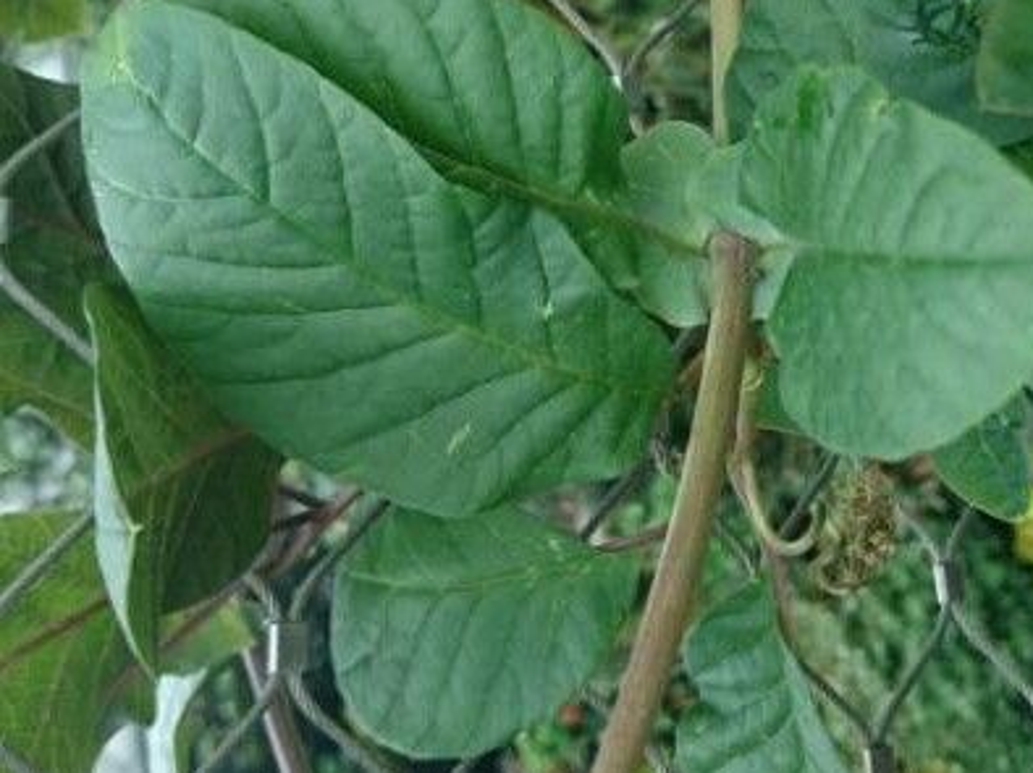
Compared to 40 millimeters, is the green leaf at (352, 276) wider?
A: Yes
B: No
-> A: Yes
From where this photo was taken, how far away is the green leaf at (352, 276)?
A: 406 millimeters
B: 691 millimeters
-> A: 406 millimeters
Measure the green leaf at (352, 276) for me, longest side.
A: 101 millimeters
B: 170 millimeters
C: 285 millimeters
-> A: 101 millimeters
